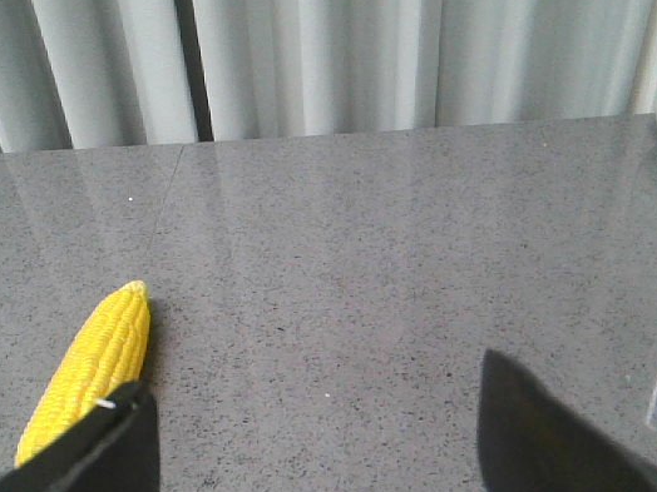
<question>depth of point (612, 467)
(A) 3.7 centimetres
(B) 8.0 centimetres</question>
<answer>B</answer>
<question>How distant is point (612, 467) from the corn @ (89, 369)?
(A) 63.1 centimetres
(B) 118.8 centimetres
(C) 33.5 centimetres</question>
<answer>C</answer>
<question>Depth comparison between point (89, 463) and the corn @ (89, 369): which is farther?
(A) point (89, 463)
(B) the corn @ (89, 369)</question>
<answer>B</answer>
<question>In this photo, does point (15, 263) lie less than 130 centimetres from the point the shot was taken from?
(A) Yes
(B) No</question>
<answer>A</answer>
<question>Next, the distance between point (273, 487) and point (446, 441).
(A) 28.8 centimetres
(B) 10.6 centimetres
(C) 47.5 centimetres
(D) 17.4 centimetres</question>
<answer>B</answer>
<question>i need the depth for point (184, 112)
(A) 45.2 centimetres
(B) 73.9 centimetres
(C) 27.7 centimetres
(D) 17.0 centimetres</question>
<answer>B</answer>
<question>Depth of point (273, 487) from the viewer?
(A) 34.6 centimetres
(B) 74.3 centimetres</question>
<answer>A</answer>
